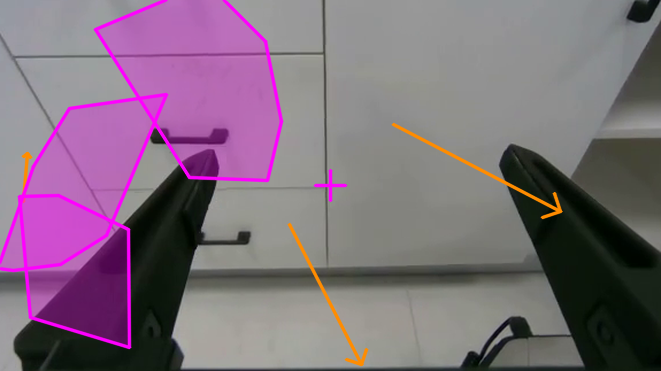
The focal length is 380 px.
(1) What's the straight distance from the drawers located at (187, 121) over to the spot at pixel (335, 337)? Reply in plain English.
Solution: A string stretched from the drawers located at (187, 121) to the spot at pixel (335, 337) would measure 49.1 centimetres.
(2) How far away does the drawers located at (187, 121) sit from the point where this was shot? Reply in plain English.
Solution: The camera is separated from the drawers located at (187, 121) by 50.9 centimetres.
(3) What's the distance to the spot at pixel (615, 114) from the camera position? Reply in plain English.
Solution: Measured from the camera, the spot at pixel (615, 114) is 58.3 centimetres away.
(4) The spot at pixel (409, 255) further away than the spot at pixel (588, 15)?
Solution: Yes.
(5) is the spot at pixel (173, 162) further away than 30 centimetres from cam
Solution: Yes.
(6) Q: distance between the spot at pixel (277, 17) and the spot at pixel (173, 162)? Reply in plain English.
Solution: From the spot at pixel (277, 17) to the spot at pixel (173, 162) it is 26.3 centimetres.
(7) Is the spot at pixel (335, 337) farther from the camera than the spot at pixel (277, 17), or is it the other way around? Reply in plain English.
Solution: Of the spot at pixel (335, 337) and the spot at pixel (277, 17), the more remote from the camera is the spot at pixel (335, 337).
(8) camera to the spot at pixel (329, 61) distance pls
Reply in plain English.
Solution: The distance from the camera to the spot at pixel (329, 61) is 46.1 centimetres.
